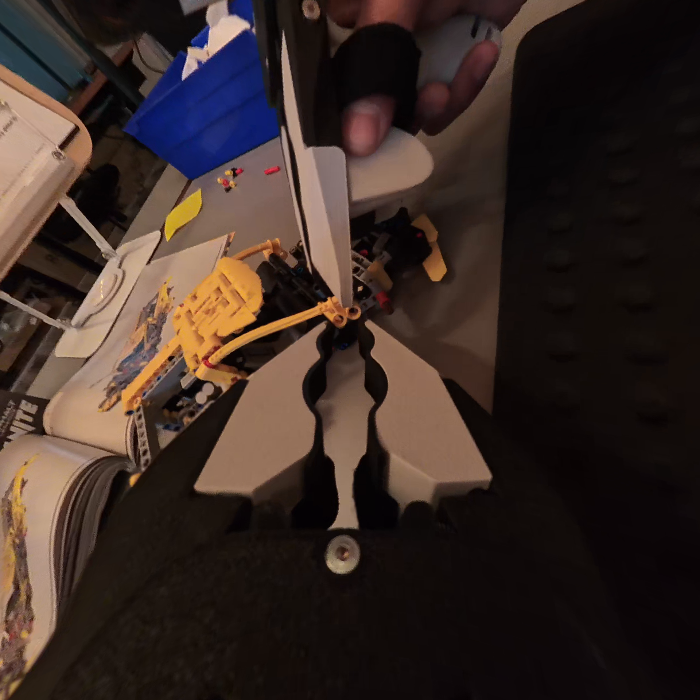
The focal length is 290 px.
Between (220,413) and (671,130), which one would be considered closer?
(220,413)

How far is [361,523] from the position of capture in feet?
0.48

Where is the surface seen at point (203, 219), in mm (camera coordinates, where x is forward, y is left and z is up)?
(416, 208, 185)

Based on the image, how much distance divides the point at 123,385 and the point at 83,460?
0.08 metres

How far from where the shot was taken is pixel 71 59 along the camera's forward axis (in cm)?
296.7

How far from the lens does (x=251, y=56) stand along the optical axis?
0.32m

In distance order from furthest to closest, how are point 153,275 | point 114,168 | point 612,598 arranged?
1. point 114,168
2. point 153,275
3. point 612,598

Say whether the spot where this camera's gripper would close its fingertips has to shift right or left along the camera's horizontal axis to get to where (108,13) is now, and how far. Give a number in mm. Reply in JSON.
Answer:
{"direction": "left", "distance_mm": 102}

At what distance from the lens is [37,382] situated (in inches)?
18.36

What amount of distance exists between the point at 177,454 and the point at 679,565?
0.459ft

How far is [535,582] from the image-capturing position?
4.7cm

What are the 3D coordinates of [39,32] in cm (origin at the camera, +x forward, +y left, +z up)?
(279.0, 294.6, 301.2)

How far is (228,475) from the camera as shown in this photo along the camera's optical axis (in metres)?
0.07

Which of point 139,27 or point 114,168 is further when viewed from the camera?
point 114,168

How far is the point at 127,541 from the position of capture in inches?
2.15

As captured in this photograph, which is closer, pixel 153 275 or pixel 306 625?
pixel 306 625

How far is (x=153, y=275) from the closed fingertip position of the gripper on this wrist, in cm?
39.2

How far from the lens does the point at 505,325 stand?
14.3 cm

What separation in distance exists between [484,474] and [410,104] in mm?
142

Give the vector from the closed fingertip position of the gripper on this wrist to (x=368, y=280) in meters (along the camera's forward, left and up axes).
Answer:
(0.021, -0.011, 0.027)

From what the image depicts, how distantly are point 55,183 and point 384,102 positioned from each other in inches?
17.58

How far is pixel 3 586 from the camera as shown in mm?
264

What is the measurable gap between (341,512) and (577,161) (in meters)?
0.22

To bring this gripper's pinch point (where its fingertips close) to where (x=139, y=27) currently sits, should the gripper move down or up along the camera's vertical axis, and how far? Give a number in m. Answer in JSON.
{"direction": "up", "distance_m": 0.132}

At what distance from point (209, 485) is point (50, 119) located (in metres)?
0.54

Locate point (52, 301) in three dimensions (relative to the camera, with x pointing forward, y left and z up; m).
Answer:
(2.902, 2.942, 0.481)

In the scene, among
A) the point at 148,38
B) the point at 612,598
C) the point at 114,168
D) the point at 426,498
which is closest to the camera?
the point at 426,498
